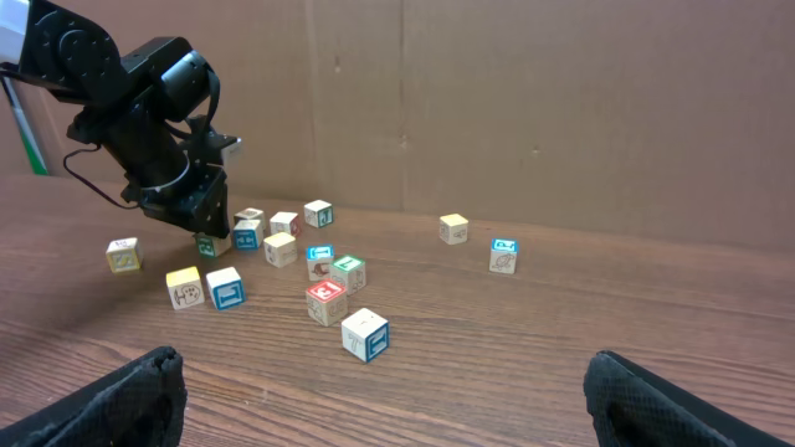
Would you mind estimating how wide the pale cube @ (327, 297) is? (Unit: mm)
38 millimetres.
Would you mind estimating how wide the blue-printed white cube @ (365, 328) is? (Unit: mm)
45 millimetres.
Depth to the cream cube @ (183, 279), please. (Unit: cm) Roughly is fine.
42 centimetres.
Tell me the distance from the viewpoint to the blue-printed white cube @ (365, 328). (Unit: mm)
350 millimetres.
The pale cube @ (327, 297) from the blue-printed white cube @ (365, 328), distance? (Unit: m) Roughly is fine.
0.06 metres.
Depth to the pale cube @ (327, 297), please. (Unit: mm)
392 millimetres.
